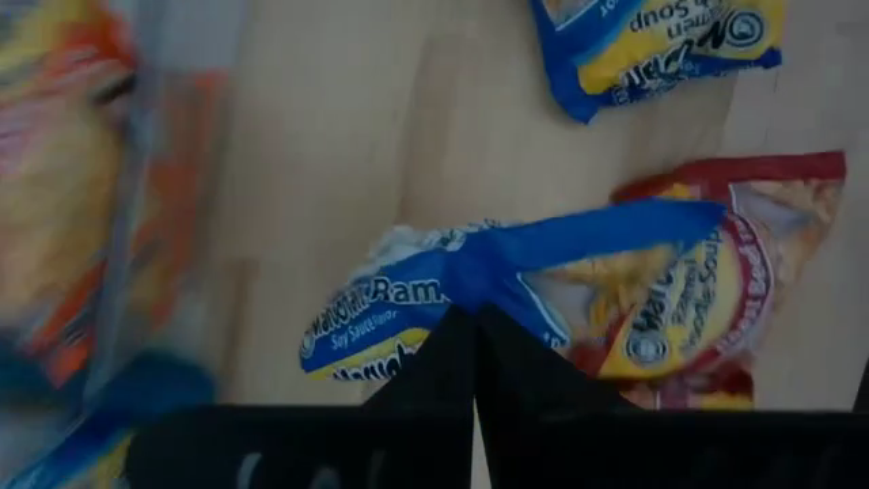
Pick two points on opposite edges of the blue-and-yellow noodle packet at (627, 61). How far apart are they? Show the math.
Actual size ≈ 12.1 cm
Edges: (545, 61), (780, 61)
Apparent size = 780 − 545 = 235 px
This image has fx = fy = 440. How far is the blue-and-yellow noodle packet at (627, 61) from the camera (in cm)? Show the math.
Distance = focal length × actual size ÷ apparent size = 440 × 12.1 ÷ 235 = 22.7 cm
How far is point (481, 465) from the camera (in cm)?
26.8
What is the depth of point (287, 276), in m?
0.238
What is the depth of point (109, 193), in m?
0.147
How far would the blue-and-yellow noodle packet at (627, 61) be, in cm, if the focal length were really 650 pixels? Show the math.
Distance = focal length × actual size ÷ apparent size = 650 × 12.1 ÷ 235 = 33.5 cm
